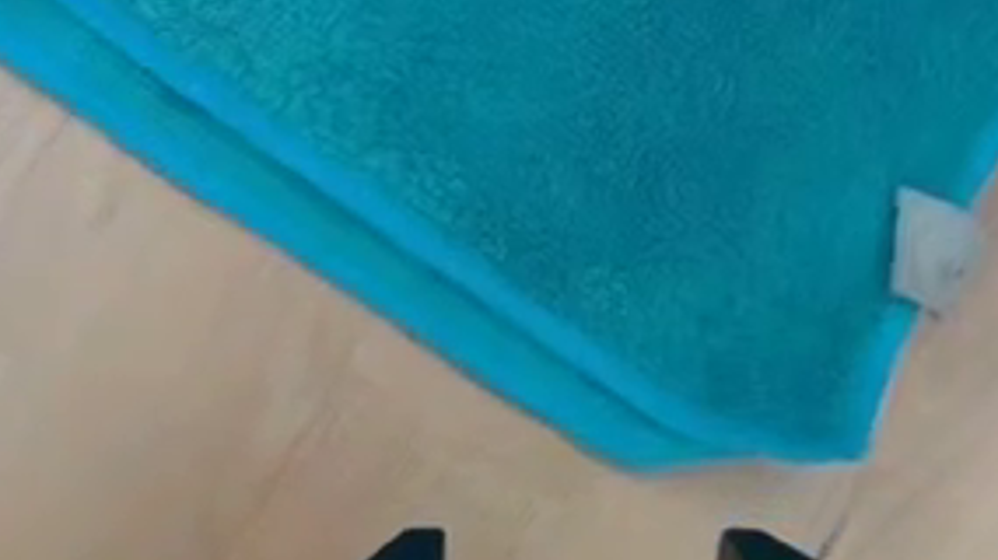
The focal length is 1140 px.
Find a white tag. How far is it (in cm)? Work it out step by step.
Pixel: (936, 250)
Opposite edges: (931, 309), (938, 197)
Apparent size = sqrt((938 - 931)**2 + (309 - 197)**2) = 112 px
Actual size ~ 2.3 cm
Depth = focal length * actual size / apparent size = 1140 * 2.3 / 112 = 23.4 cm
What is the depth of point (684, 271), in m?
0.215
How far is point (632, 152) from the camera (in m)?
0.214
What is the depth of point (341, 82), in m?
0.199
